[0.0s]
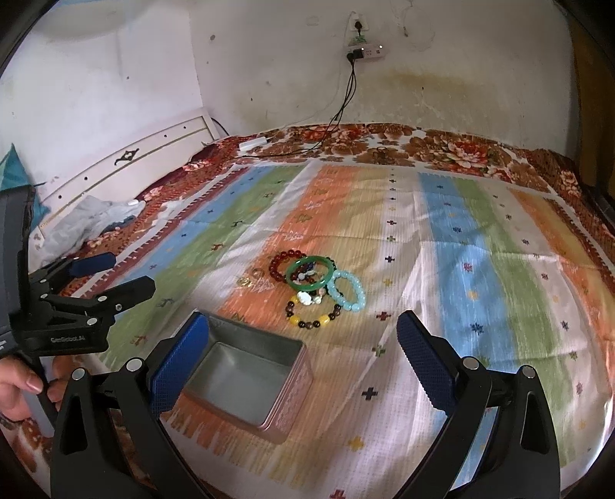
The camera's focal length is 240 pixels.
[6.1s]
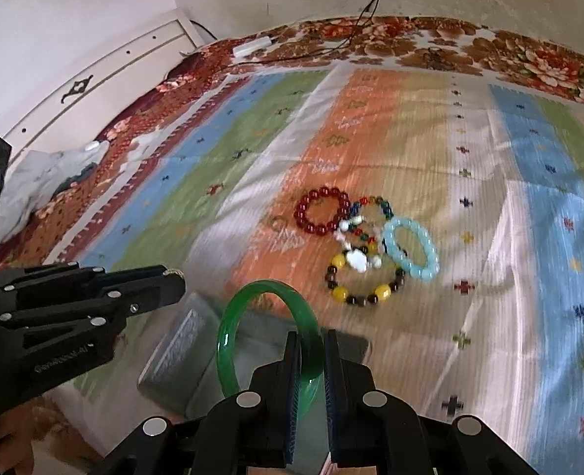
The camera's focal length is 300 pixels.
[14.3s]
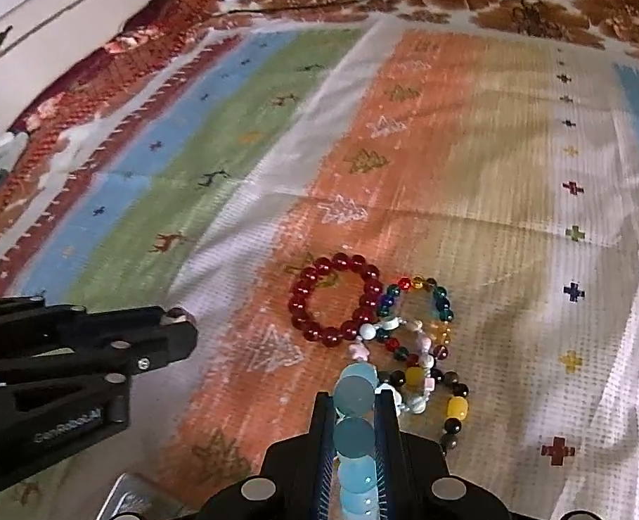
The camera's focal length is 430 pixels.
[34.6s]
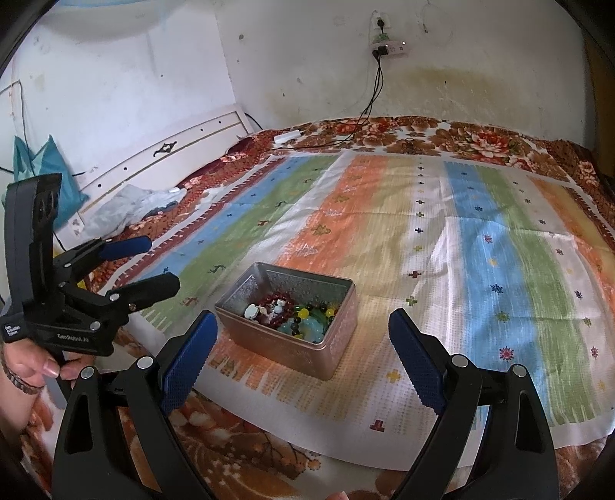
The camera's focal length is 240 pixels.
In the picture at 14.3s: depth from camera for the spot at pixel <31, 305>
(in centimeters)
17.3
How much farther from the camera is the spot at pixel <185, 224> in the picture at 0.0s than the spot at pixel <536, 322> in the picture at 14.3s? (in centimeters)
31.2
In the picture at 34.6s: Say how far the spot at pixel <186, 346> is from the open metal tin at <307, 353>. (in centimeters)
14.3
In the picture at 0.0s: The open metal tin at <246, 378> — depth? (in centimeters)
24.0
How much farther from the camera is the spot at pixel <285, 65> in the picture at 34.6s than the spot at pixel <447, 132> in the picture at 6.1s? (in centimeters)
59.4
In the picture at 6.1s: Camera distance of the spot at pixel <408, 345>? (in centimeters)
21.9
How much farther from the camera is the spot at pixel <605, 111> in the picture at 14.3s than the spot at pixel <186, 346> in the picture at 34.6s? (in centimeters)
31.9
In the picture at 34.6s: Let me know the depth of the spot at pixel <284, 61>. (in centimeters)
98.7
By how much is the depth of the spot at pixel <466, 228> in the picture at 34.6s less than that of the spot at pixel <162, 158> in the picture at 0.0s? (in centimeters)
57.4
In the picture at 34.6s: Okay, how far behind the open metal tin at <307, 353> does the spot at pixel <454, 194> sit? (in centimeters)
28.5
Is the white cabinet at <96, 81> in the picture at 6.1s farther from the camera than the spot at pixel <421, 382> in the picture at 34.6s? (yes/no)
yes
